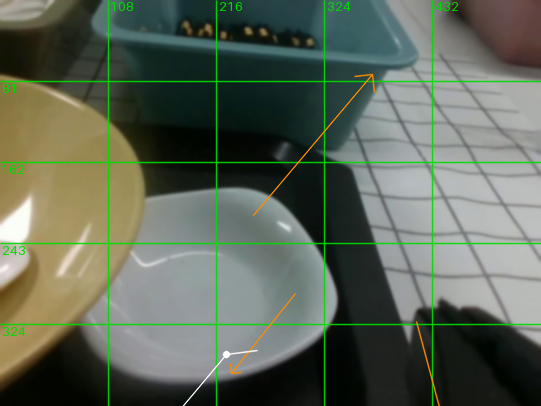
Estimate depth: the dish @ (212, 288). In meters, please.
I'd estimate 0.294 m.
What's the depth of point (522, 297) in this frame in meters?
About 0.333 m from the camera.
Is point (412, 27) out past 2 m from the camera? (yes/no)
No.
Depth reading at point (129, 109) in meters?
That's 0.466 m.
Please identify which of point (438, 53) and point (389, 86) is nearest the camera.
Point (389, 86).
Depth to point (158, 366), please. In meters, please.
Around 0.229 m.
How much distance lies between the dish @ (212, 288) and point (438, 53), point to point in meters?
I get 0.523 m.
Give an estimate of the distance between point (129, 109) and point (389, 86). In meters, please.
Approximately 0.287 m.
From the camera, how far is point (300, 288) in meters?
It's about 0.276 m away.
